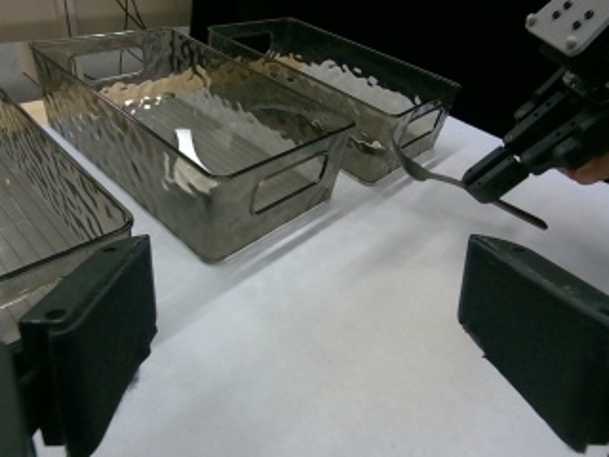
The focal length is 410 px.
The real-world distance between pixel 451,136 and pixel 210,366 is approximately 447 mm.
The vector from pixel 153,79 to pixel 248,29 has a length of 143 mm.
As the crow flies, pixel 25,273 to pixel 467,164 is 459 mm.
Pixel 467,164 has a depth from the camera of 496 mm.
